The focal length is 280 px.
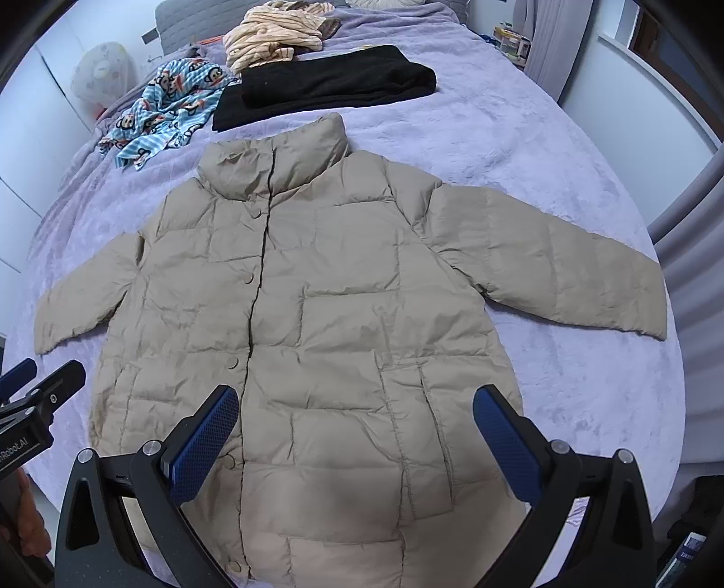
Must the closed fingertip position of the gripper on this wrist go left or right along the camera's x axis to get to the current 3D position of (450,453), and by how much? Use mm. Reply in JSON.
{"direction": "right", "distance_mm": 86}

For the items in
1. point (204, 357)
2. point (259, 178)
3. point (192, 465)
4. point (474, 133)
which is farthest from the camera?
point (474, 133)

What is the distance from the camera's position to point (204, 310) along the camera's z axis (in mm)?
303

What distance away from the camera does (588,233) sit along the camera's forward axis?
1.012 feet

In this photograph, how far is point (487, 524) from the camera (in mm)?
179

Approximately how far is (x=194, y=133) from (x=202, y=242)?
14.47 inches

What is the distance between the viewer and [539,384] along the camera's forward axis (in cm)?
25.7

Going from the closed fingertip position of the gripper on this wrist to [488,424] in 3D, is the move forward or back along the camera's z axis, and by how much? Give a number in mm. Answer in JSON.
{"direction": "back", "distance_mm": 37}

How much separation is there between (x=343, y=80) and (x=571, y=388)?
2.258 feet

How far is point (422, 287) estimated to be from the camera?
276mm

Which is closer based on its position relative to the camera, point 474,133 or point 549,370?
point 549,370

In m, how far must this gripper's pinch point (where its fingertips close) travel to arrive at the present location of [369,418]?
0.123

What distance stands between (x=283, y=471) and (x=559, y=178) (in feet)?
1.924

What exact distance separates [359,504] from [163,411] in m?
0.235

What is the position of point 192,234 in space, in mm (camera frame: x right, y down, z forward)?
(-233, -108, 346)

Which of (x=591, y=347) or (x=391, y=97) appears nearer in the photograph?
(x=591, y=347)

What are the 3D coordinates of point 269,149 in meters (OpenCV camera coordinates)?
(-0.121, -0.230, 0.343)

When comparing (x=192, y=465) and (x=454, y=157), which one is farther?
(x=454, y=157)

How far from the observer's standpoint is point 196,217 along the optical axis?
0.350m

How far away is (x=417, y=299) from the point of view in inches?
10.68

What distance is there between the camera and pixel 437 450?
0.715 feet

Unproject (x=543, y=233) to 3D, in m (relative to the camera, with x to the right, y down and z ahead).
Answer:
(0.252, -0.101, 0.299)

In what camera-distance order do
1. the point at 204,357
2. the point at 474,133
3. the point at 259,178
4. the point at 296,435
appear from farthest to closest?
the point at 474,133
the point at 259,178
the point at 204,357
the point at 296,435

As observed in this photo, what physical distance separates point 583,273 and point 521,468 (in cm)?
35.2

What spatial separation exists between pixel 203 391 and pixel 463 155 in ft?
1.592

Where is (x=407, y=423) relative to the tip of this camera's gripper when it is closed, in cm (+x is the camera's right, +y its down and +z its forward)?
(4.7, 6.5, 10.3)

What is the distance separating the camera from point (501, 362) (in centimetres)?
24.6
